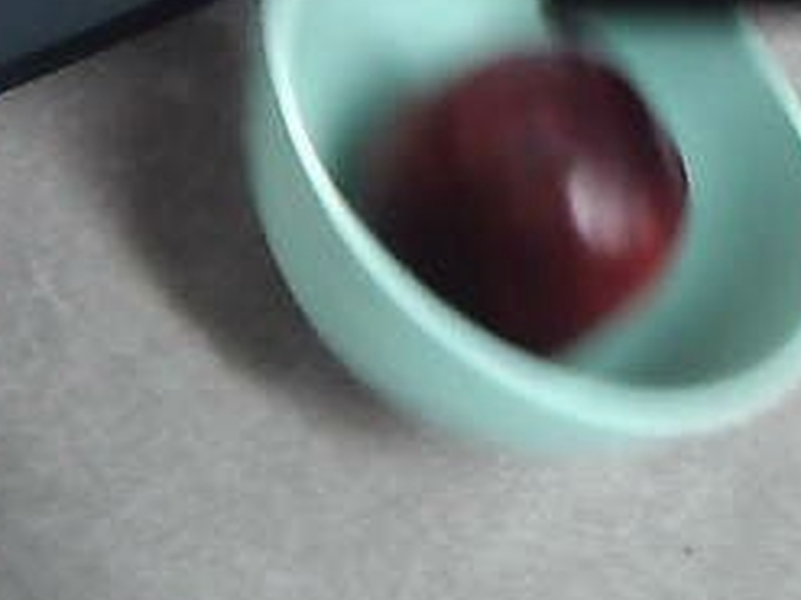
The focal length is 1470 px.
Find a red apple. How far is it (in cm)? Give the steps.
Pixel: (530, 180)
Edges: (436, 92), (638, 294)
Size in the image = sqrt((638 - 436)^2 + (294 - 92)^2) = 286 px
True size: about 5.6 cm
Depth = focal length * true size / size in the image = 1470 * 5.6 / 286 = 28.8 cm
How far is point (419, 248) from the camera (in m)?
0.296
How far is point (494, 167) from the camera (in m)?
0.285
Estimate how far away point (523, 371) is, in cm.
26.6
